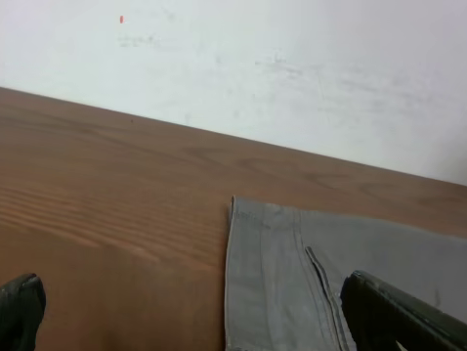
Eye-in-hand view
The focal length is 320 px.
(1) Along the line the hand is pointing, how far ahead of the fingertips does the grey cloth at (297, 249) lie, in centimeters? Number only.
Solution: 22.9
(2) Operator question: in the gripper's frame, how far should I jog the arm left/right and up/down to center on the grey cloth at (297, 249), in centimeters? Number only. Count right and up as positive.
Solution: 12.2, -17.1
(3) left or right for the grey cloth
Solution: right
